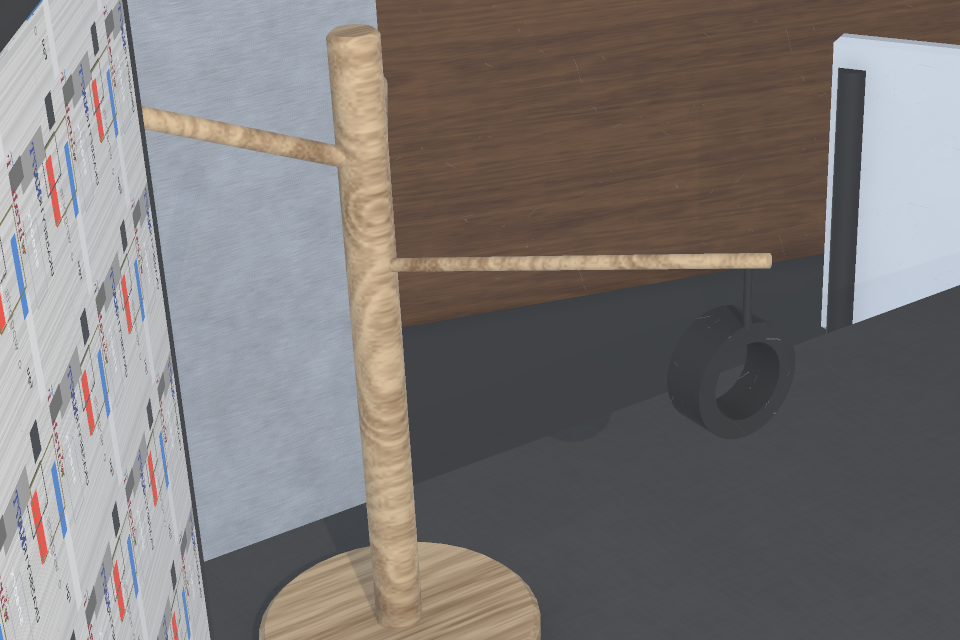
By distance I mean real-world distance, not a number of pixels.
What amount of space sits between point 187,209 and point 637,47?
1216mm

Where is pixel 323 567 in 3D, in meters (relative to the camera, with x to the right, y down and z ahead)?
(-0.075, 0.119, 0.848)

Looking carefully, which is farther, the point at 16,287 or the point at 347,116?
the point at 347,116

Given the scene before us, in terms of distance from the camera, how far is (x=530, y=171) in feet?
10.05

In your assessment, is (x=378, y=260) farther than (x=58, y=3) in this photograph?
Yes

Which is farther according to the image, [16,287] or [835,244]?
[835,244]

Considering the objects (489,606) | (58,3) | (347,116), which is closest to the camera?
(58,3)

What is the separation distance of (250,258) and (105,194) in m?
1.67

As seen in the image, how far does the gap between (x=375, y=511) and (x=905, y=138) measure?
110.3 cm

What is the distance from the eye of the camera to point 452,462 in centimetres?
268.9

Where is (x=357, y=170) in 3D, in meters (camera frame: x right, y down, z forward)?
(-0.049, -0.060, 0.701)

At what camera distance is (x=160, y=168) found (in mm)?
1993

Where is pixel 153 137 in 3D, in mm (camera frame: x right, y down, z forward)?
(-367, -205, 1975)

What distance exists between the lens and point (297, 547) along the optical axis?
2.919 ft

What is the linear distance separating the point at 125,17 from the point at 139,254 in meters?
0.07

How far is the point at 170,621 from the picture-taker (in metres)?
0.50

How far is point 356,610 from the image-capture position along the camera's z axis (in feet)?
2.67

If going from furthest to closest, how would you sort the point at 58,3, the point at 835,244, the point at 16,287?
1. the point at 835,244
2. the point at 58,3
3. the point at 16,287

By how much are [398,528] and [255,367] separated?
55.27 inches

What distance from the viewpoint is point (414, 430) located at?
2.78 meters

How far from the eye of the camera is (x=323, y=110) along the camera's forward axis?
2.08m

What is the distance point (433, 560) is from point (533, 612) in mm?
65

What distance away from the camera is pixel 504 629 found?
796 millimetres
